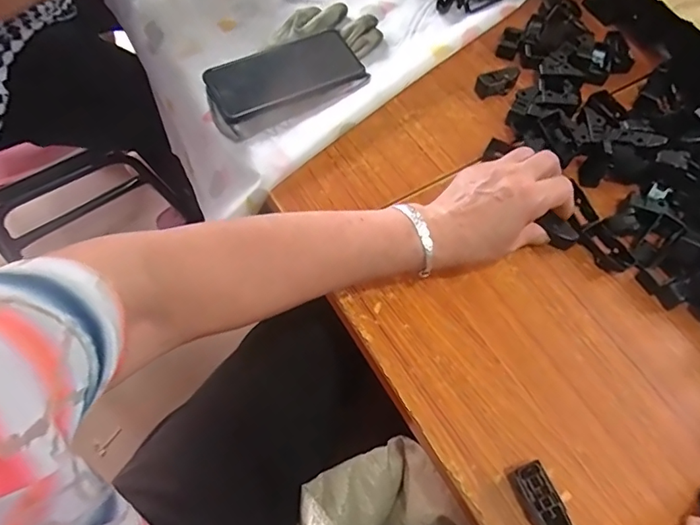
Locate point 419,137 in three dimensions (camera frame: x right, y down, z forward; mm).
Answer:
(73, -131, 528)

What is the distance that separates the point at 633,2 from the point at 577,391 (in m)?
0.469

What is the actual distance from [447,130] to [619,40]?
24.3 centimetres

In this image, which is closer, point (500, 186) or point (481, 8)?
point (500, 186)

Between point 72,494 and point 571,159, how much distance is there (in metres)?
0.475

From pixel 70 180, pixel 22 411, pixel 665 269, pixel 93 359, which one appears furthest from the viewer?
pixel 70 180

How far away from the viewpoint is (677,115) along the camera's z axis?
1.631ft

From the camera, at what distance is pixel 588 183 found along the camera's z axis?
48.9 centimetres

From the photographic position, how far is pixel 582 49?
1.838 feet

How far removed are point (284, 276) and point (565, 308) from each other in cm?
25.1

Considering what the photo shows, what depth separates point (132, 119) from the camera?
0.876m

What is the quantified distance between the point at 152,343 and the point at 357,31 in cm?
42.5

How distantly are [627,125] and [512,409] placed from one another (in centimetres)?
30.8

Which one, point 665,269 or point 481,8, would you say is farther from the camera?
point 481,8

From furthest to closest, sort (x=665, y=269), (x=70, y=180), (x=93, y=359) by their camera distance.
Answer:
(x=70, y=180) → (x=665, y=269) → (x=93, y=359)

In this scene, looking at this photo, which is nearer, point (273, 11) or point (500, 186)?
point (500, 186)

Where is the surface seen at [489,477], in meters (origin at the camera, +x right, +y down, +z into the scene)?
(0.103, 0.159, 0.373)

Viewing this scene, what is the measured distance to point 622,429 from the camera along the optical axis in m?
0.389

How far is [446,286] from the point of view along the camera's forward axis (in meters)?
0.443

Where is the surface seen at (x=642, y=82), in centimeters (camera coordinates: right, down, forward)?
(32.6, -20.1, 55.3)

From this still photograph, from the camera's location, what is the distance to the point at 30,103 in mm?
738

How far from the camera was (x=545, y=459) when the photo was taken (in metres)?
0.382

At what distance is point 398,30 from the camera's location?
23.46 inches
